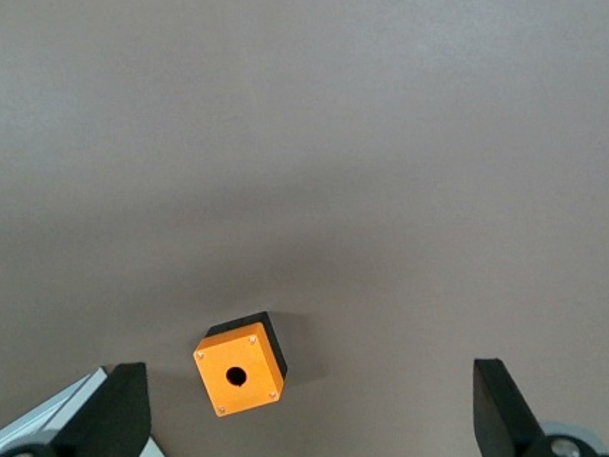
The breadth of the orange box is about 8.9 centimetres.
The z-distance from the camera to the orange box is 58.5 centimetres.
